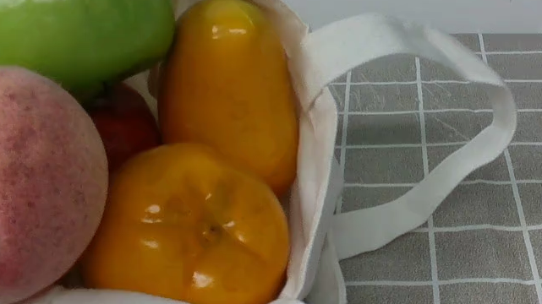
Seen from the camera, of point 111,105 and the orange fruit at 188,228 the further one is point 111,105.
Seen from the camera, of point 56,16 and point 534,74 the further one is point 534,74.
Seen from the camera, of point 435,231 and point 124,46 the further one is point 435,231.
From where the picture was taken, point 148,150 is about 31.0 cm away.
